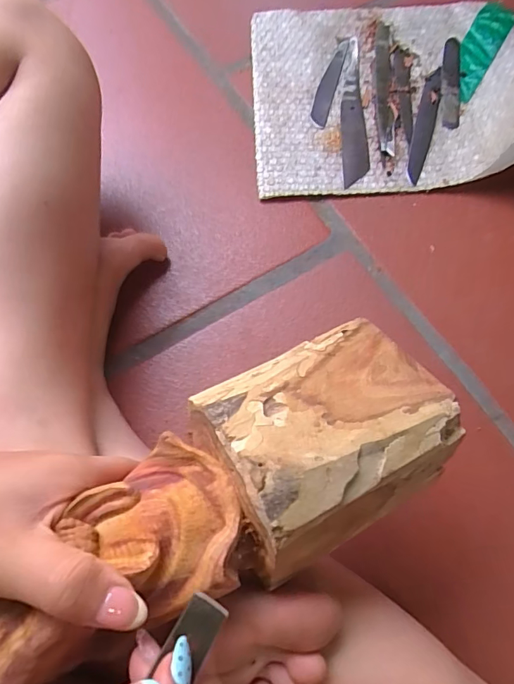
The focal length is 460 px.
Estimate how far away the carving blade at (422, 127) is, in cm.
51.4
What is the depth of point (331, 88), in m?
0.544
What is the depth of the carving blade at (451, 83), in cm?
54.7
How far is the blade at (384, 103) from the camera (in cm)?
53.7
